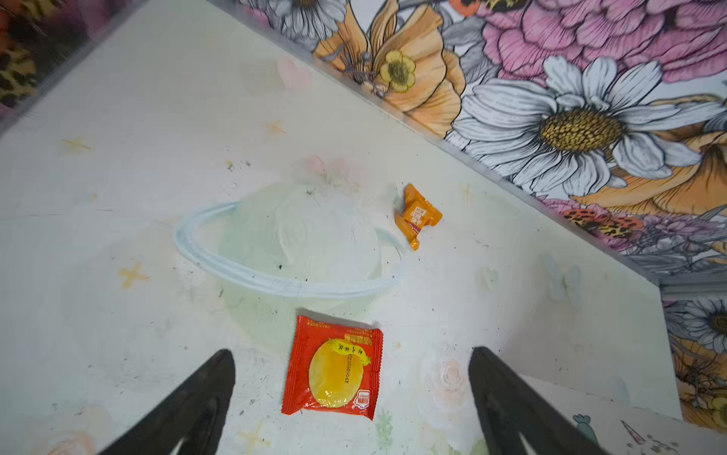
Horizontal side of the small orange packet at (420, 215) where the fingertips appear: left
Compared with the jaws, the red-orange packet at (334, 367) is further to the left in the image.
Sliding the red-orange packet at (334, 367) over to the small orange packet at (420, 215) would move it in the image in this vertical direction: up.
